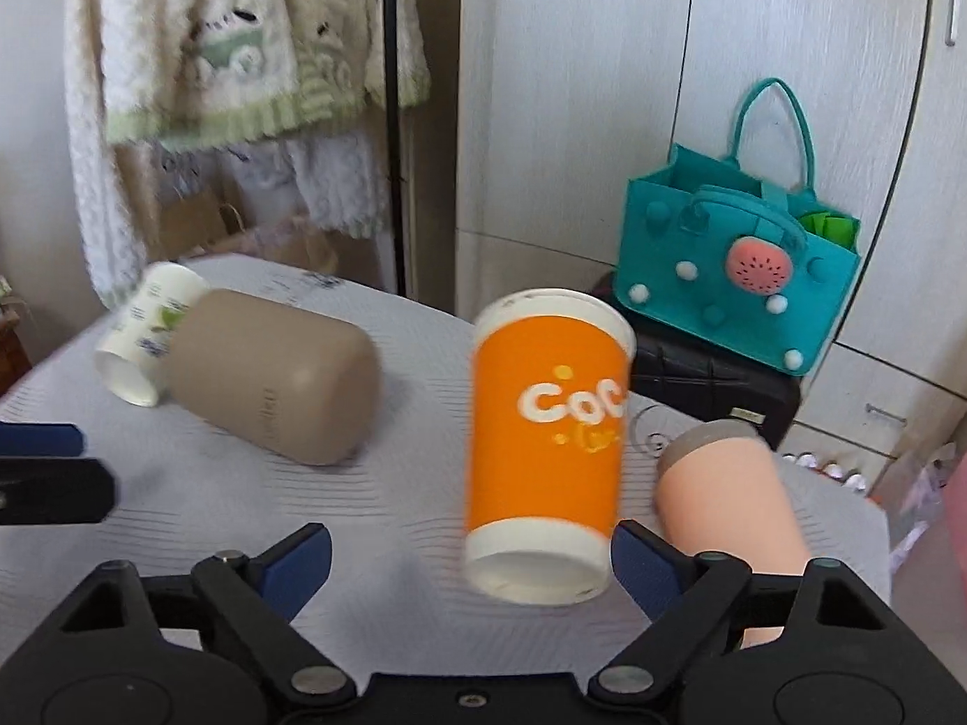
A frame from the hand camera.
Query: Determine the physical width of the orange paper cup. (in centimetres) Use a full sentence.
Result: The physical width of the orange paper cup comes out to 6.7 cm.
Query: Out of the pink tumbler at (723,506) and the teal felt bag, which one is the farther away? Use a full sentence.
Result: Between the teal felt bag and the pink tumbler at (723,506), the one that lies farther from the camera is the teal felt bag.
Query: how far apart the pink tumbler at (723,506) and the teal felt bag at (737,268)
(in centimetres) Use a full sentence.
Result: A string stretched from the pink tumbler at (723,506) to the teal felt bag would measure 42.2 cm.
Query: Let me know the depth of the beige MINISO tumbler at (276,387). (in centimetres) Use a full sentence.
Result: Measured from the camera, the beige MINISO tumbler at (276,387) is 22.7 cm away.
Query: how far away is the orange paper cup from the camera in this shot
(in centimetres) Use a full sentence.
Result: From where the picture was taken, the orange paper cup is about 20.4 cm away.
